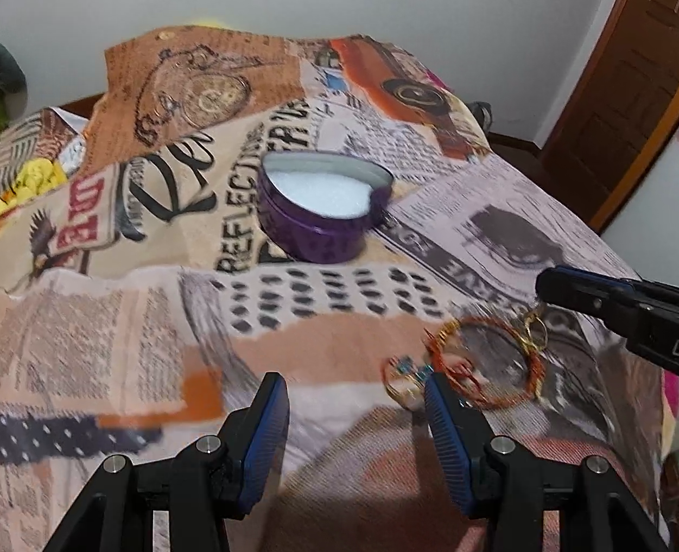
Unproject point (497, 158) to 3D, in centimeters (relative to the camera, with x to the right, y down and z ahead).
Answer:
(20.6, -15.9, 38.8)

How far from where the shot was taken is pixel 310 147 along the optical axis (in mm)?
315

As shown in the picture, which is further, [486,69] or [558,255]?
[486,69]

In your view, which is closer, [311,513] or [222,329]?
[311,513]

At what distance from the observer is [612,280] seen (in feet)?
0.43

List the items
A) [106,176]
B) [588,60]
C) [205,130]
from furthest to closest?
[588,60] > [205,130] > [106,176]

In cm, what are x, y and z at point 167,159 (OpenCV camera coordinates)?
(-16.7, -11.4, 27.9)

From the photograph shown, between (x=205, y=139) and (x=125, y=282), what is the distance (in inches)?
8.83

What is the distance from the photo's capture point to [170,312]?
0.546 feet

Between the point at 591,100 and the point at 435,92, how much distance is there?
1.61 m

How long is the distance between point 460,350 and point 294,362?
84mm

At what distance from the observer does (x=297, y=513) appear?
3.90 inches

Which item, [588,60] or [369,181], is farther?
[588,60]

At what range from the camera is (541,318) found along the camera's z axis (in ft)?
0.59

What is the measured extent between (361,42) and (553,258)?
754mm

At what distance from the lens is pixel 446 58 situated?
138.6 centimetres

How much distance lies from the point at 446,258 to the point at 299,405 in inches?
6.05

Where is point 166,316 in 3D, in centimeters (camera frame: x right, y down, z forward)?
(-9.5, 2.1, 16.6)

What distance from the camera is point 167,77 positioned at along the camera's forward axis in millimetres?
458

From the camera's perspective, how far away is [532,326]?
0.588 feet

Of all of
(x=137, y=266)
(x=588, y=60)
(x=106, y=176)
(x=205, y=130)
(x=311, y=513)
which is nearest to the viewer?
(x=311, y=513)

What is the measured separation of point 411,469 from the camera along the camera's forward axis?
111 millimetres

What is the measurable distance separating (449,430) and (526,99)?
2.25 m
